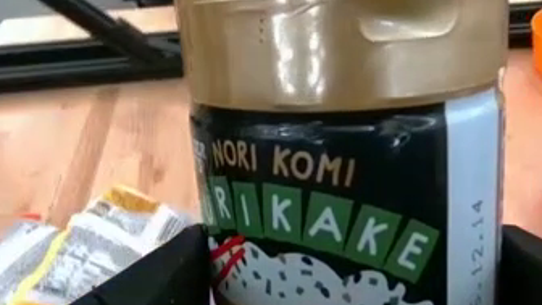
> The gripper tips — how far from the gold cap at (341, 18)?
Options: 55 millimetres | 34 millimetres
55 millimetres
